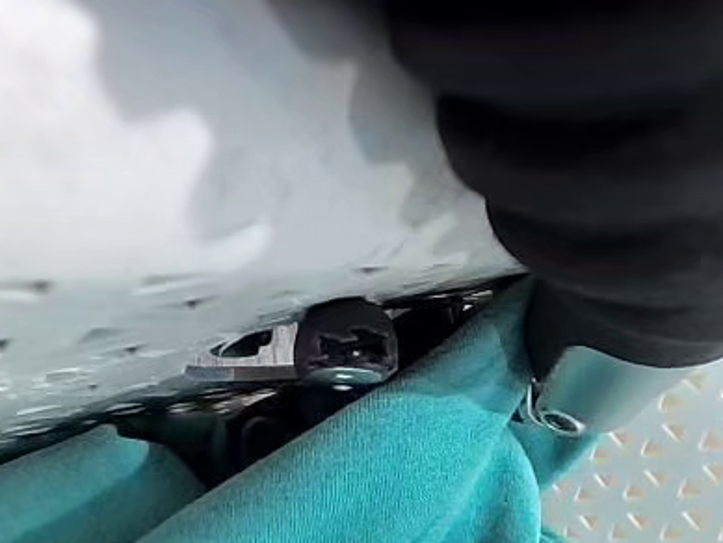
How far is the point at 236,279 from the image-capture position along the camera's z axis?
68 millimetres

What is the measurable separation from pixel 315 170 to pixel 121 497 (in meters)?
0.09

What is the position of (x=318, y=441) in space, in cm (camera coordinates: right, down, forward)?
(-0.7, 2.7, 8.7)

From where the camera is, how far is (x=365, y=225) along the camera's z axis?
0.07 meters

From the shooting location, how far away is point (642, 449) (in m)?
0.16

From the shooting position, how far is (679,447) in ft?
0.51

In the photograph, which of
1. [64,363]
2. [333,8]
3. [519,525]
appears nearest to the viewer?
[333,8]

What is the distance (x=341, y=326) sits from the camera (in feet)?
0.28

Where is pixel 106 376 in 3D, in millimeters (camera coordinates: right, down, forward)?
(-42, 17, 91)

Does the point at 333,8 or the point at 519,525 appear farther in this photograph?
the point at 519,525

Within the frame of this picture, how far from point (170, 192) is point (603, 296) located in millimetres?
49

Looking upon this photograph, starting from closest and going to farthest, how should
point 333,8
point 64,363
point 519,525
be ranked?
point 333,8 → point 64,363 → point 519,525

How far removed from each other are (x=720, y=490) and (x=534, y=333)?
10.3 centimetres

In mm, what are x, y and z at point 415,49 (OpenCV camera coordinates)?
(4, -18, 49)

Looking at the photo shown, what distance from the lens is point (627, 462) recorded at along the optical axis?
0.16 meters

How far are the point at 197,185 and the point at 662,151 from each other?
0.129 ft

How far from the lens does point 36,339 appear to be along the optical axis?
60mm

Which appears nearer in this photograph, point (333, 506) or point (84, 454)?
point (333, 506)

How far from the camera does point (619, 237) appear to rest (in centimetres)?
5.6

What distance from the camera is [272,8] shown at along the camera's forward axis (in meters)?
0.04

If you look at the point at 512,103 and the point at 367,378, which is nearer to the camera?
the point at 512,103

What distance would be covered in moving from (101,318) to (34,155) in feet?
0.09

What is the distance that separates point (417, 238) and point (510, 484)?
0.171 ft
